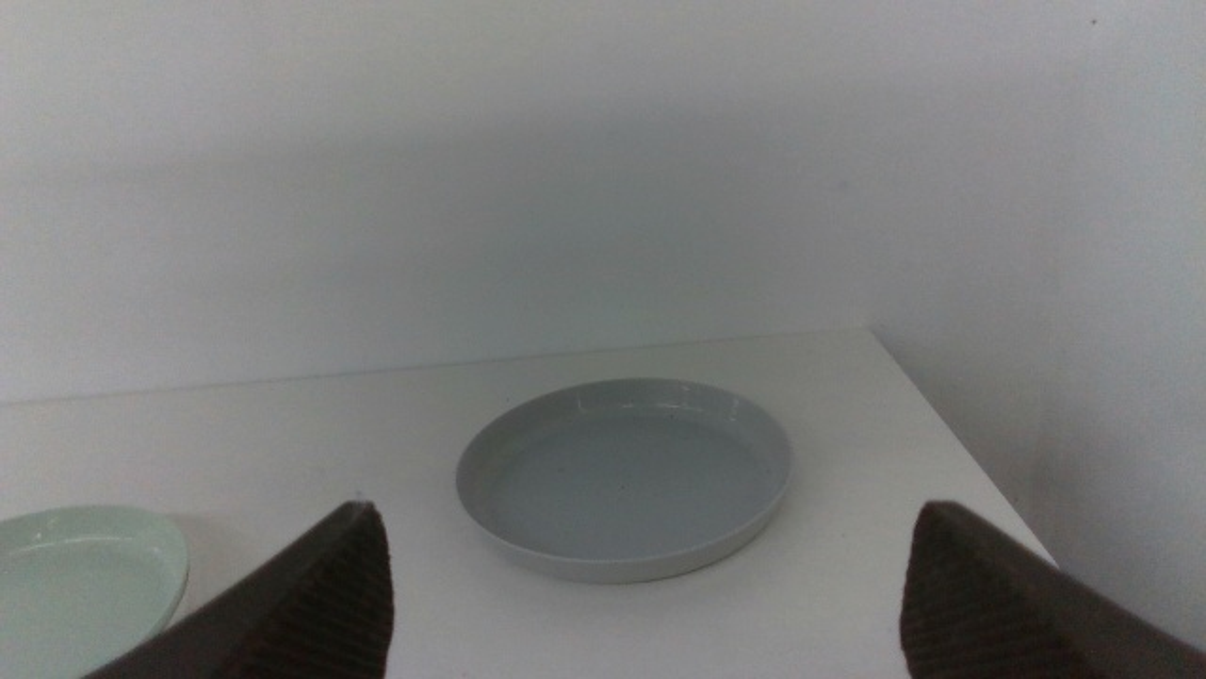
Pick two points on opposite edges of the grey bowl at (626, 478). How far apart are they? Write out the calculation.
True size ≈ 18.1 cm
Opposite edges: (456, 480), (790, 480)
Apparent size = 790 - 456 = 334 px
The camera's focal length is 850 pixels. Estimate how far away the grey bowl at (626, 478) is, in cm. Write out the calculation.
Distance from the camera = focal length * true size / apparent size = 850 * 18.1 / 334 = 46.1 cm
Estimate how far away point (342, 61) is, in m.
0.573
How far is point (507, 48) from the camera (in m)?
0.573
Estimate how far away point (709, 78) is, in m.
0.586
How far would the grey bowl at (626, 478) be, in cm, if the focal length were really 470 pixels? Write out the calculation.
Distance from the camera = focal length * true size / apparent size = 470 * 18.1 / 334 = 25.5 cm
